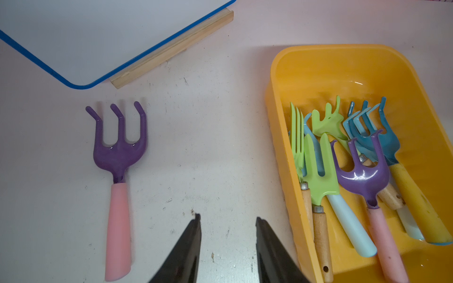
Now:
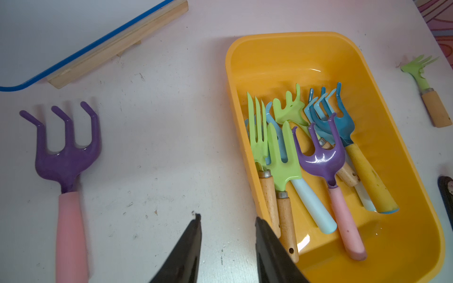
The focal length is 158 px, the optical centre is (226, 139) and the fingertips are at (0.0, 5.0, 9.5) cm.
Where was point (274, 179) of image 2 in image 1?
[311, 192]
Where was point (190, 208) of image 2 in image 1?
[224, 210]
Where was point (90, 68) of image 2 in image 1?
[145, 71]
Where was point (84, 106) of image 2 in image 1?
[136, 106]
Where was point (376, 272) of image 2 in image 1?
out of view
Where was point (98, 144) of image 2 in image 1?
[145, 142]
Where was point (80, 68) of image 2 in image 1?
[137, 71]
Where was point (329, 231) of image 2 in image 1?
[368, 254]
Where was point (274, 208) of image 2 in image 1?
[310, 222]
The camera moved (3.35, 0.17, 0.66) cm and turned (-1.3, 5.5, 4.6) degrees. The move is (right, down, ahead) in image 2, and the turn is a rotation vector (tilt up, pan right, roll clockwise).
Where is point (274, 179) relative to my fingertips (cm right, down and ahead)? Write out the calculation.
Same point in image 1: (311, 192)
Lens distortion: small
Corrected for the turn = (311, 192) rotated by (1.3, -5.5, -4.6) degrees = (295, 180)
Disparity in x = 295 - 274 = 21 px
Pixels from centre = 295 - 226 = 69 px
Depth = (focal length * move right - pixels from centre * move ahead) / disparity = (158 * 3.35 - 69 * 0.66) / 21 = (529.3 - 45.54) / 21 = 483.76 / 21 = 23.0 cm
Right of the camera ≈ 6.9 cm
Down from the camera ≈ 5.5 cm
From the fingertips = (right, down, depth) - fingertips = (6.9, 5.5, 23.0) - (0.0, 5.0, 9.5) = (6.9, 0.5, 13.5) cm
If I closed now, would that point be between the fingertips? no
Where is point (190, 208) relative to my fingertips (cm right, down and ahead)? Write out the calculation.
Same point in image 1: (224, 210)
Lens distortion: small
Corrected for the turn = (224, 210) rotated by (1.3, -5.5, -4.6) degrees = (214, 207)
Disparity in x = 214 - 190 = 24 px
Pixels from centre = 214 - 226 = -12 px
Depth = (focal length * move right - pixels from centre * move ahead) / disparity = (158 * 3.35 - (-12) * 0.66) / 24 = (529.3 - (-7.92)) / 24 = 537.22 / 24 = 22.4 cm
Right of the camera ≈ -5.1 cm
Down from the camera ≈ 9.1 cm
From the fingertips = (right, down, depth) - fingertips = (-5.1, 9.1, 22.4) - (0.0, 5.0, 9.5) = (-5.1, 4.1, 12.9) cm
If I closed now, would that point be between the fingertips? no
